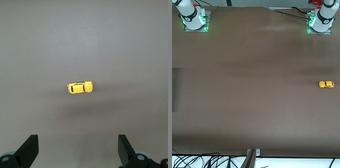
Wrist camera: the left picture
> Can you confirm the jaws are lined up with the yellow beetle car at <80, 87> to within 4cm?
Yes
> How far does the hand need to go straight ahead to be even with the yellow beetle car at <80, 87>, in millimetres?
407mm
